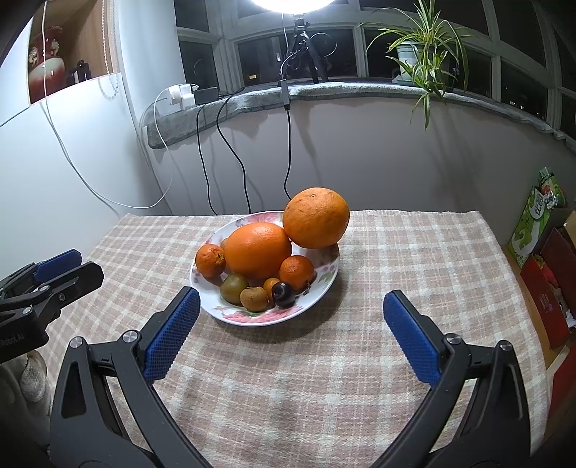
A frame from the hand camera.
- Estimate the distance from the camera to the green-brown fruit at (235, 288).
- 21.7 centimetres
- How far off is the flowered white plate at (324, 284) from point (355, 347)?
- 7.1 centimetres
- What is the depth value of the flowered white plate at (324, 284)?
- 21.1 centimetres
